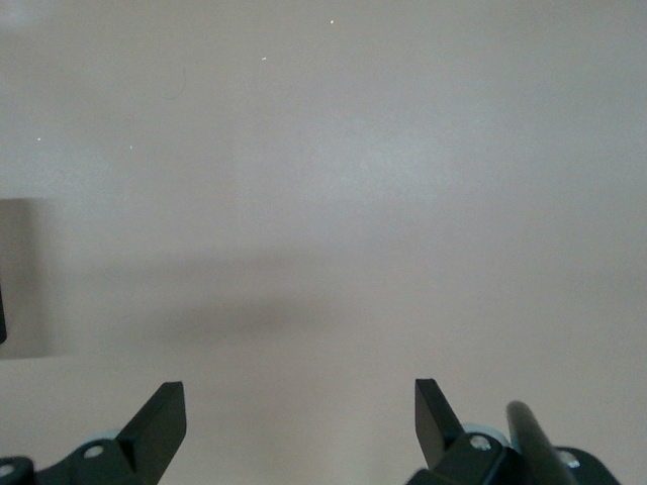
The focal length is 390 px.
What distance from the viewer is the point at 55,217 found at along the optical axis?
0.603 metres

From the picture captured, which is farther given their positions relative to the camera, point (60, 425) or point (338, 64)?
point (60, 425)

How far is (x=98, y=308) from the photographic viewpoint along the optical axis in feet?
2.035

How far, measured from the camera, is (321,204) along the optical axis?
60.6 cm

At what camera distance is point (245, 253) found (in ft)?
2.010

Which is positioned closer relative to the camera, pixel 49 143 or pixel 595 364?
pixel 49 143

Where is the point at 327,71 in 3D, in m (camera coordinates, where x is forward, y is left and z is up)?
(0.584, -0.001, 0.259)

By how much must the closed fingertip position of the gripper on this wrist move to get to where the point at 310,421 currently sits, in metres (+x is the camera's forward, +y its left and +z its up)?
(0.482, 0.014, -0.235)

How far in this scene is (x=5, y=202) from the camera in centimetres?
59.9

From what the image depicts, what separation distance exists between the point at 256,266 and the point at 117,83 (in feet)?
1.131

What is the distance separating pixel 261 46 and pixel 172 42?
0.434 ft

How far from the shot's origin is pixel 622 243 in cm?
61.8

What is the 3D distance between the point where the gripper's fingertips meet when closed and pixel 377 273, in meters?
0.464

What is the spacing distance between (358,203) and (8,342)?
603 mm

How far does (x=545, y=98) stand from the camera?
1.940ft

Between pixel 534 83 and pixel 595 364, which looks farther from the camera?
pixel 595 364

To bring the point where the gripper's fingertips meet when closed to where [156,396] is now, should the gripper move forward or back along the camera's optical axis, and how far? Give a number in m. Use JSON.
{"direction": "back", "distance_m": 0.019}

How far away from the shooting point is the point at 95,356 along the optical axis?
24.76 inches

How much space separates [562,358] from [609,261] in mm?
174

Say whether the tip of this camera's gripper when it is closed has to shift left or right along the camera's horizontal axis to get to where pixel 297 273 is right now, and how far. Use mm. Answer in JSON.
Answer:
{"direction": "left", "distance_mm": 34}

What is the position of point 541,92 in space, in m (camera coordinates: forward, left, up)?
(0.590, -0.328, 0.231)

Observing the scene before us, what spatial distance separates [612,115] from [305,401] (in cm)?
65.9

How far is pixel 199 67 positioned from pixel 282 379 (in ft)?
1.649

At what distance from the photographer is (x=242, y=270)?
2.020ft

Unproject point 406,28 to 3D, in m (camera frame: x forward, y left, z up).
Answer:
(0.578, -0.120, 0.321)
